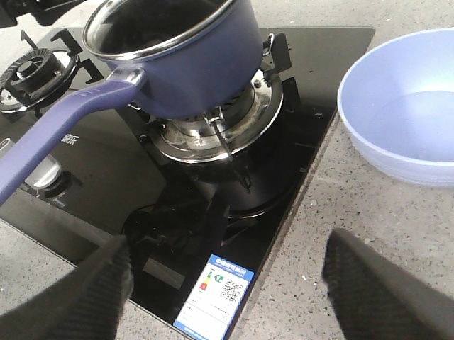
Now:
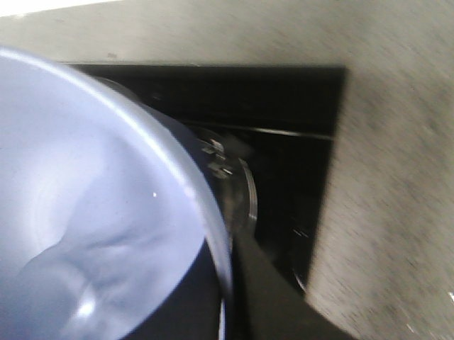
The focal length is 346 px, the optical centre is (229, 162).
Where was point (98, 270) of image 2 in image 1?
out of view
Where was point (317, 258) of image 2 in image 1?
[329, 136]
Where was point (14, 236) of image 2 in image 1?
out of view
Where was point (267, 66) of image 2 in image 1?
[310, 28]
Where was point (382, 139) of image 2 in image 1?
hidden
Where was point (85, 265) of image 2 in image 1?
out of view
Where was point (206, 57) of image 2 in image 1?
[260, 24]
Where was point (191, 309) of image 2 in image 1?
on the gripper
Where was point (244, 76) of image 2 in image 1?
[289, 33]
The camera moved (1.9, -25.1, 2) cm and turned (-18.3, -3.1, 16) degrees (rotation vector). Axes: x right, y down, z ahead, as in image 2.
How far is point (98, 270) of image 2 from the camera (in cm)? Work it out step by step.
In image 1: out of view, so can't triangulate
Depth by eye: about 15.2 cm
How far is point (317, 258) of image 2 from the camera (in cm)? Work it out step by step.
In image 1: (329, 136)
Lens distortion: small
Corrected for the turn = (329, 136) rotated by (18.3, 3.1, -16) degrees = (331, -16)
Shift in y = -16 - 258 = -274 px
Pixels from centre = -16 - 162 = -178 px
Depth = (focal length * move down - pixels from centre * move ahead) / shift = (346 * (-25.1) - (-178) * 2) / (-274) = (-8684.6 - (-356)) / (-274) = -8328.6 / (-274) = 30.4 cm
